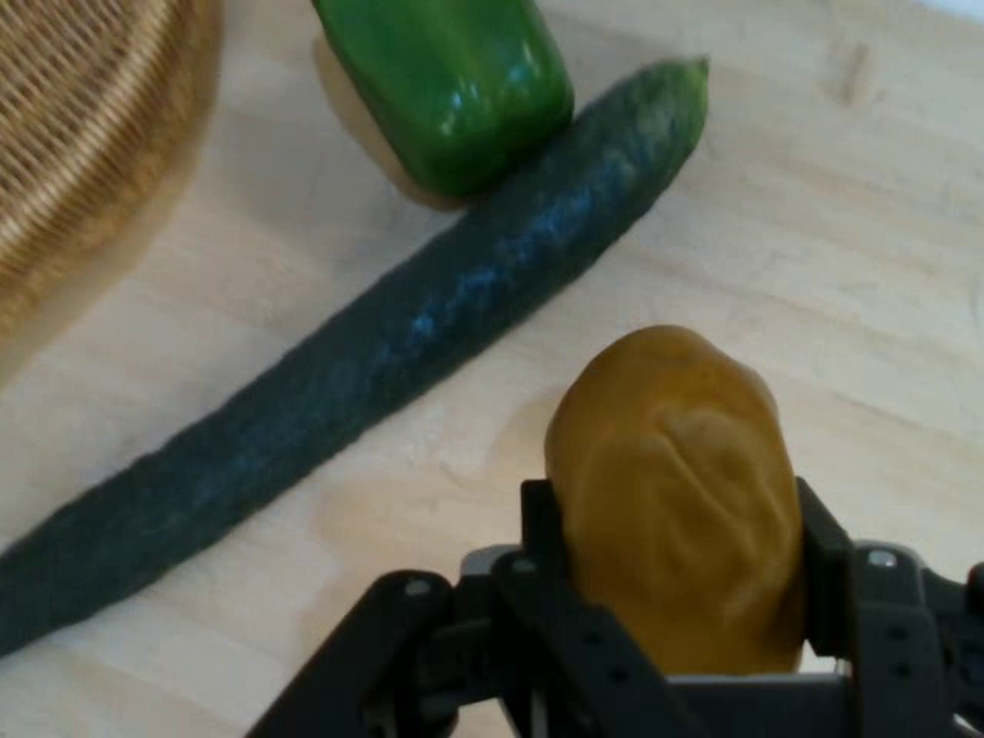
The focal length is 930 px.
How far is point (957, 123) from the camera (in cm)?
30.8
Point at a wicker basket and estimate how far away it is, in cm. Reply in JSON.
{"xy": [76, 139], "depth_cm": 31.9}
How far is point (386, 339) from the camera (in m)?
0.28
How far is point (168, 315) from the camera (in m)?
0.32
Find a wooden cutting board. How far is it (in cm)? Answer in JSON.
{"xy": [861, 229], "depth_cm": 30.4}
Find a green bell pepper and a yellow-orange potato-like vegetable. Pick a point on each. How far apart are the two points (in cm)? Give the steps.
Green bell pepper: at (452, 69), depth ≈ 28.1 cm
Yellow-orange potato-like vegetable: at (678, 485), depth ≈ 14.8 cm
Offset across the image ≈ 11.6 cm
Depth offset = 28.1 - 14.8 = 13.3 cm
Straight-line distance = √(offset across the image² + depth offset²) = √(11.6² + 13.3²) = 17.6 cm
